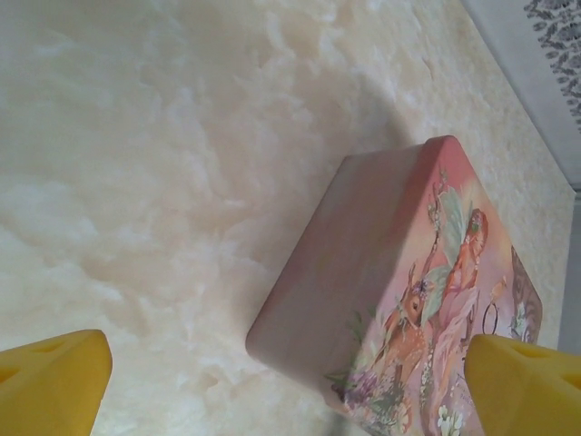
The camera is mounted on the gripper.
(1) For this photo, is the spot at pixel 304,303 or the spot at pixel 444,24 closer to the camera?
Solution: For the spot at pixel 304,303 versus the spot at pixel 444,24, closer to the camera is the spot at pixel 304,303.
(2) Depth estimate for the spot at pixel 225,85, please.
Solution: The spot at pixel 225,85 is at a depth of 0.22m.
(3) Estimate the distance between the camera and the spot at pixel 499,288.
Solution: The distance from the camera to the spot at pixel 499,288 is 0.28m.
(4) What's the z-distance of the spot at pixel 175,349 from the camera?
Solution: Seen from the camera, the spot at pixel 175,349 lies at a depth of 0.20m.
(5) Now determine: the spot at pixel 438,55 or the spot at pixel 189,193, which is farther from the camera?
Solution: Comparing how far the spot at pixel 438,55 and the spot at pixel 189,193 are from the camera, the farther is the spot at pixel 438,55.
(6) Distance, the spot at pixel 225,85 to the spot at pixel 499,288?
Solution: The distance of the spot at pixel 225,85 from the spot at pixel 499,288 is about 0.25m.
